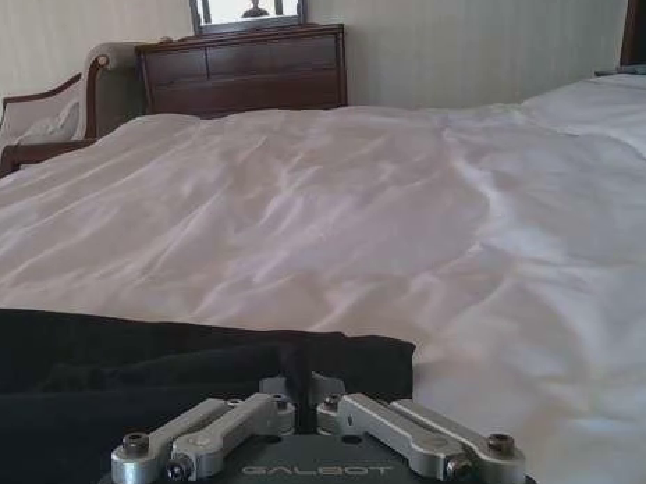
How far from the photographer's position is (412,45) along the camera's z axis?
3367mm

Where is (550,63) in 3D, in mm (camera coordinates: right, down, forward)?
(1323, -1044, 3355)

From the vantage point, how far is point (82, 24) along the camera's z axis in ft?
11.193

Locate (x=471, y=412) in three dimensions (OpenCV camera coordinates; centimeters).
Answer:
(8.9, 10.3, 33.4)

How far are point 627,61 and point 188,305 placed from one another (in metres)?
3.433

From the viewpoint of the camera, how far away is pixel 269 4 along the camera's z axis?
3.302 m

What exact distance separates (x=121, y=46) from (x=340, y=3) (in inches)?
51.33

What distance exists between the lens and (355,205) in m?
0.669

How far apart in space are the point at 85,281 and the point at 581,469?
445 mm

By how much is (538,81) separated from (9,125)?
11.111 feet

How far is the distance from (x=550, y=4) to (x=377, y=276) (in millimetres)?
3284

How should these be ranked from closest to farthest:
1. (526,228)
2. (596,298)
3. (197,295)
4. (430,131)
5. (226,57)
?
(596,298) < (197,295) < (526,228) < (430,131) < (226,57)

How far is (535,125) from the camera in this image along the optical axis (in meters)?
1.213

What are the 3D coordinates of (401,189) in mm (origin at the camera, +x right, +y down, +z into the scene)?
(103, -68, 739)

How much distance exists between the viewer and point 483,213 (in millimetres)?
656

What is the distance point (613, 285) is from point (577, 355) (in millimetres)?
104

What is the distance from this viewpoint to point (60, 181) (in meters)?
0.924

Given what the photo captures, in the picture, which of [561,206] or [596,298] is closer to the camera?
[596,298]

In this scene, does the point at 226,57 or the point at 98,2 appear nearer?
the point at 226,57

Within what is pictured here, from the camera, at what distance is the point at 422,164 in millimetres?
896

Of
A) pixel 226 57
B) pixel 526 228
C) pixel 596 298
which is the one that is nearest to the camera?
pixel 596 298

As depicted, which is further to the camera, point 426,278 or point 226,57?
point 226,57

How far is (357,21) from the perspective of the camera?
10.946 feet
